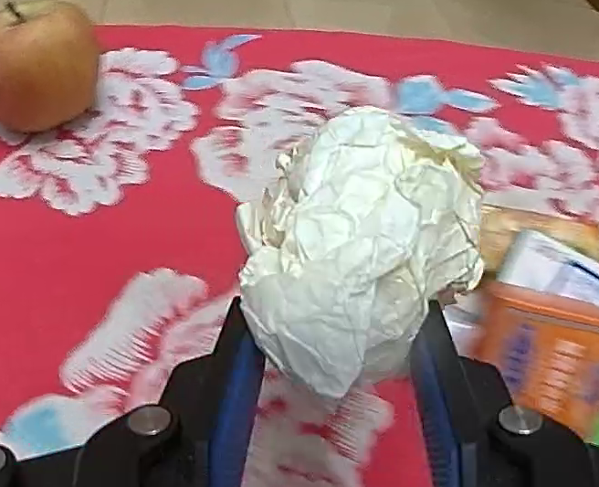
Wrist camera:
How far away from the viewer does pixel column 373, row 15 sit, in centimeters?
about 148.3 centimeters
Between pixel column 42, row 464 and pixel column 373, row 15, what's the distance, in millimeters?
about 1581 millimeters
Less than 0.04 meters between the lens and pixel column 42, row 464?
no
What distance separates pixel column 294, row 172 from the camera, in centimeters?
about 11.7 centimeters
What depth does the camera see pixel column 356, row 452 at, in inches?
about 7.7 inches
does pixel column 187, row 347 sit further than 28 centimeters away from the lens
no
